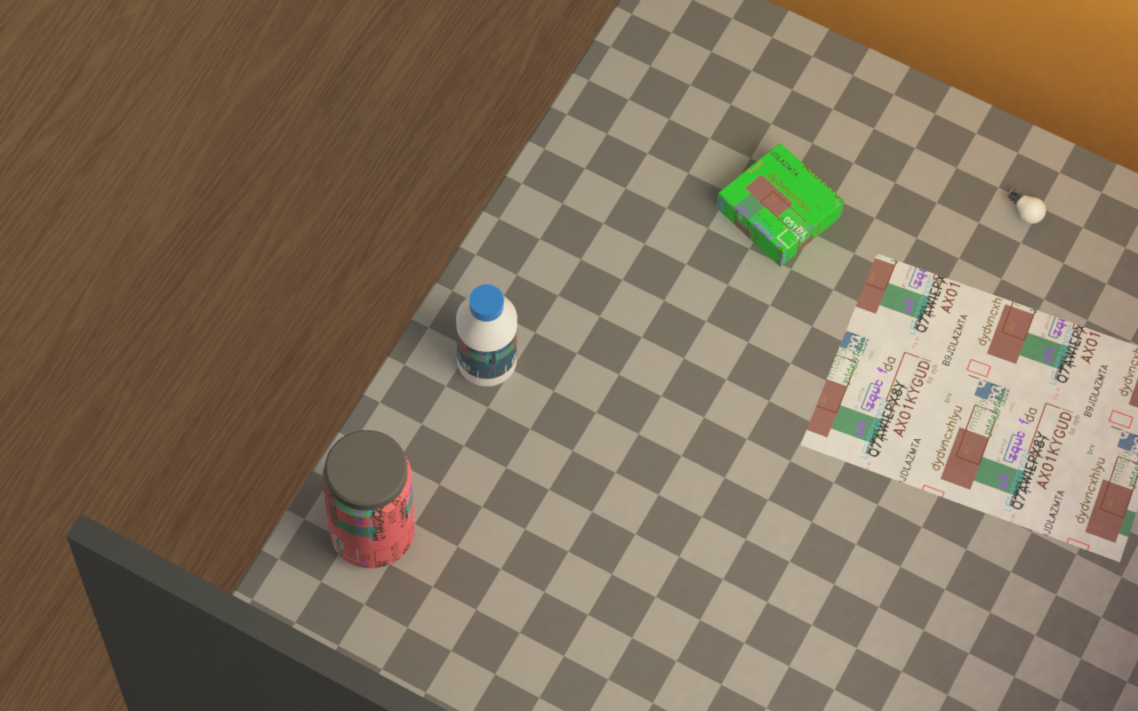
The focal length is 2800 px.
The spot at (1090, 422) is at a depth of 8.2 feet.
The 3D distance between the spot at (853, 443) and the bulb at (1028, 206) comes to 0.9 feet.
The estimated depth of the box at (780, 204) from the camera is 8.4 feet.
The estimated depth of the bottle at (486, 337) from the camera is 8.0 feet.
